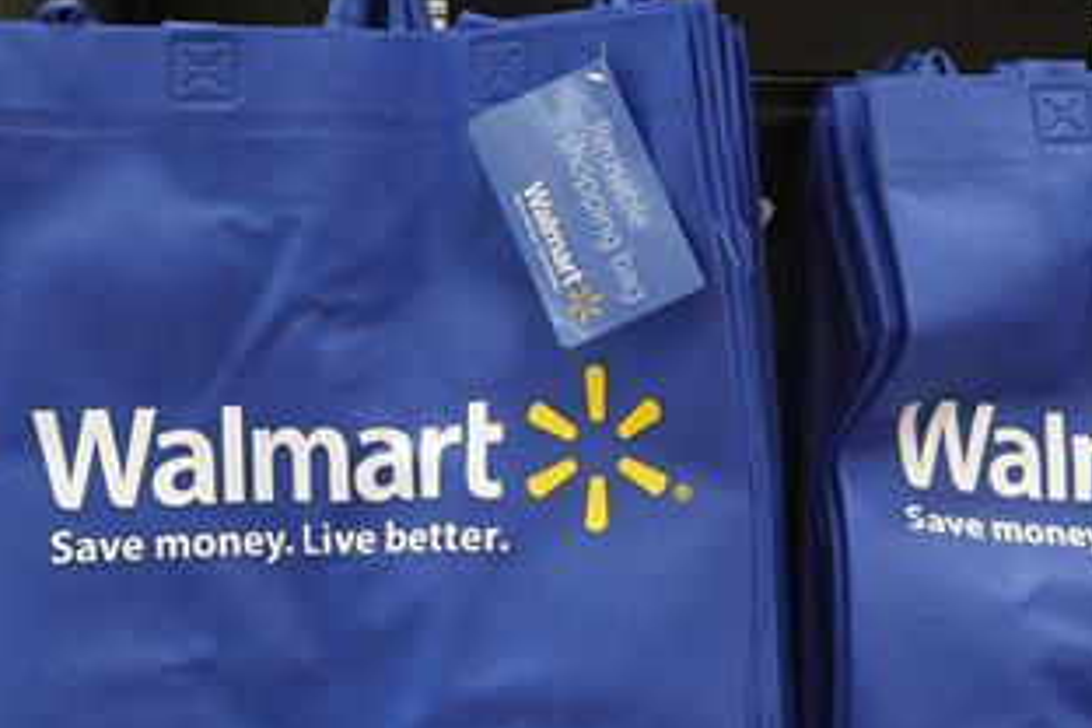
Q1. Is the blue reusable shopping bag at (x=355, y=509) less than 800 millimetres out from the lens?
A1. no

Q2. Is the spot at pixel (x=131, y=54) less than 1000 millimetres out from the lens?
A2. no

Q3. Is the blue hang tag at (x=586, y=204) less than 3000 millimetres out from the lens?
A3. yes

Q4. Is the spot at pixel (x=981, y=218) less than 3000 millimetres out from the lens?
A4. yes

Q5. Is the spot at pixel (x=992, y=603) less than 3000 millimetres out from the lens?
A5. yes

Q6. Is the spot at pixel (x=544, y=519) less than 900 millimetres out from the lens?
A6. no

